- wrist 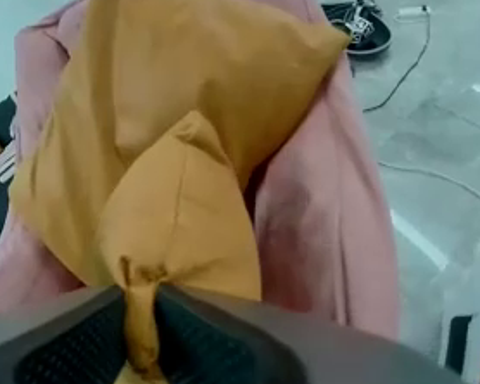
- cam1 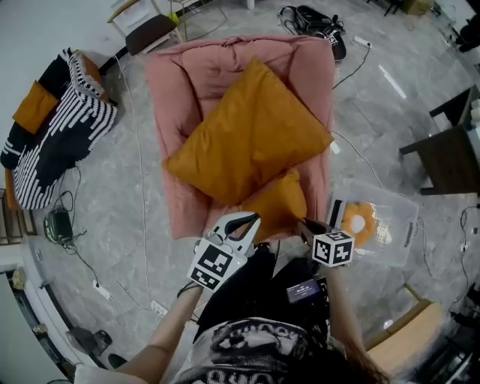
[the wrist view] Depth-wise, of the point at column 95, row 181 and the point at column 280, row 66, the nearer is the point at column 280, row 66.
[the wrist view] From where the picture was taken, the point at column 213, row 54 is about 25.8cm away.
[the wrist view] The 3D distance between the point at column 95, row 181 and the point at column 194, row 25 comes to 23.7cm.
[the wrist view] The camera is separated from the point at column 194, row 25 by 26.1cm.
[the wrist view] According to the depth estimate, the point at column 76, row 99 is 28.8cm from the camera.
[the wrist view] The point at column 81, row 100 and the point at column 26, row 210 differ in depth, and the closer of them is the point at column 81, row 100.
